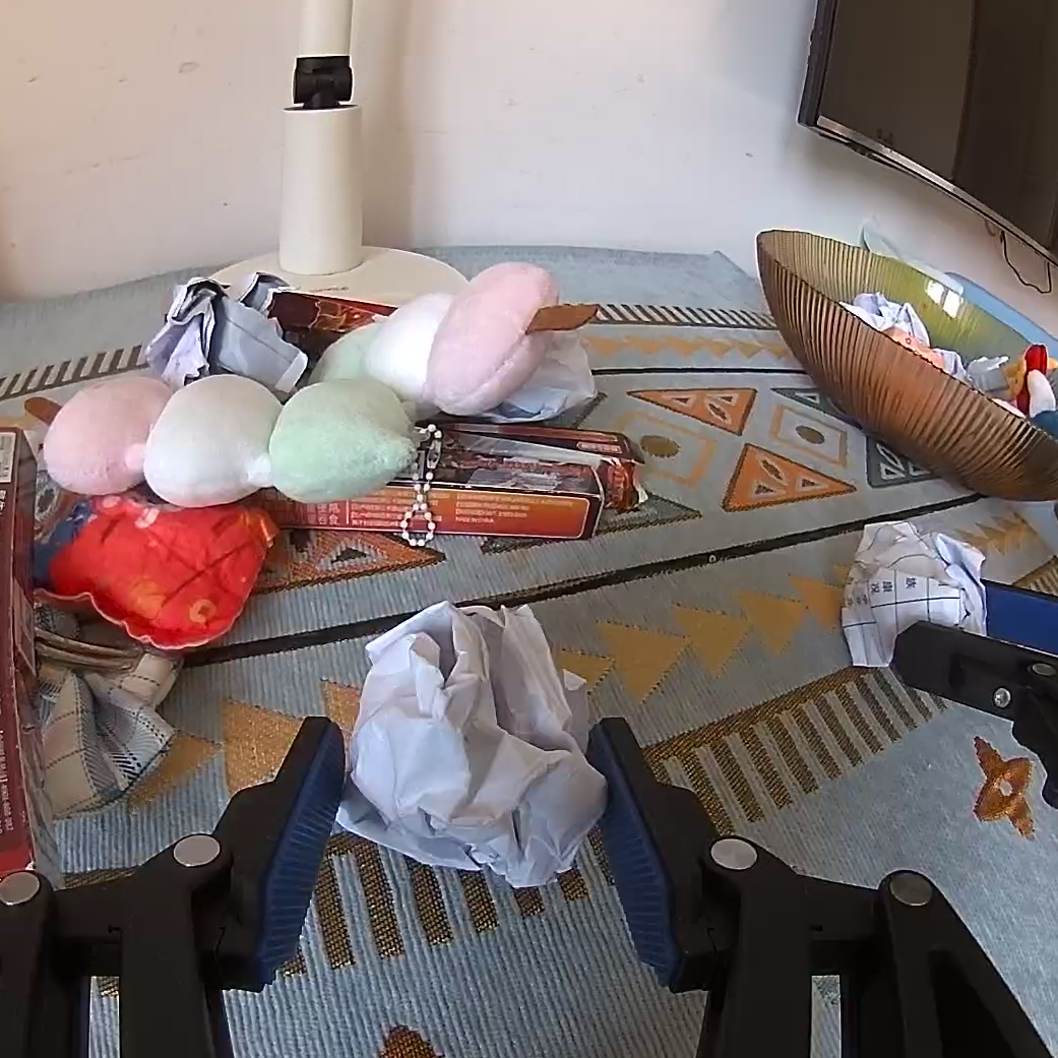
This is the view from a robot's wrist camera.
(1) Which way, left or right, should the red fabric pouch be dragged across the image to reach the plain paper ball?
Solution: Right.
(2) To get to the red fabric pouch, which way along the depth axis does the plain paper ball move, closer to the camera or farther from it?
Solution: Farther.
(3) Check this for me: is the plain paper ball narrower than 8 cm? (yes/no)
Solution: Yes.
